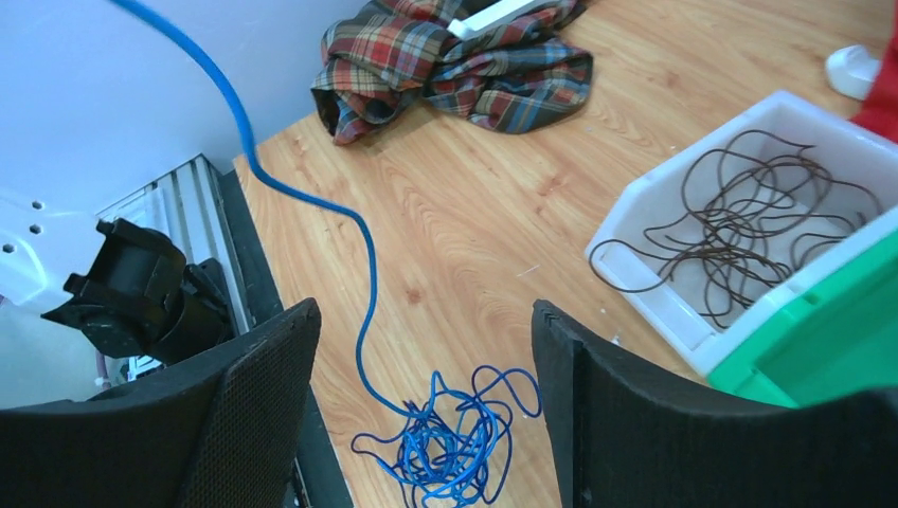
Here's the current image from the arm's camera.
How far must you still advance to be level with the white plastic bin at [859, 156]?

16.2 cm

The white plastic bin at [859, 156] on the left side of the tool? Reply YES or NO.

NO

